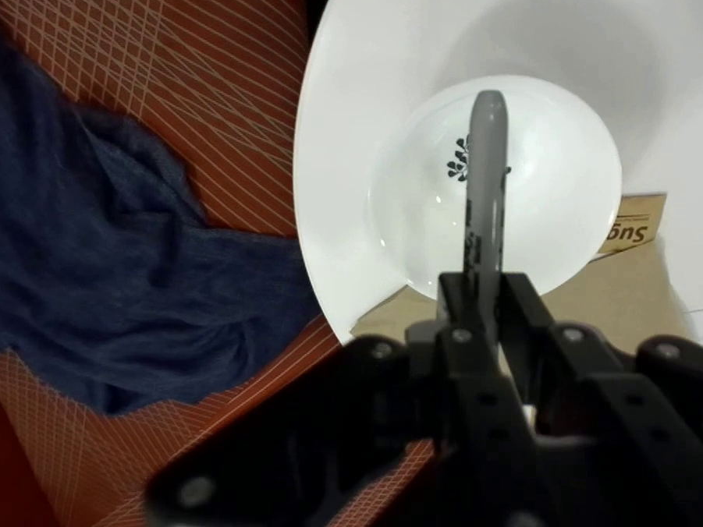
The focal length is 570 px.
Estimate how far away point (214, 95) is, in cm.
65.7
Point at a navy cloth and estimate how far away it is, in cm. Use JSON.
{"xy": [52, 256], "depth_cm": 69.7}
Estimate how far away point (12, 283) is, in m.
0.716
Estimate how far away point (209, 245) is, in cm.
73.4
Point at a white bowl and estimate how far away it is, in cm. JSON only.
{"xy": [562, 181], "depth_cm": 36.8}
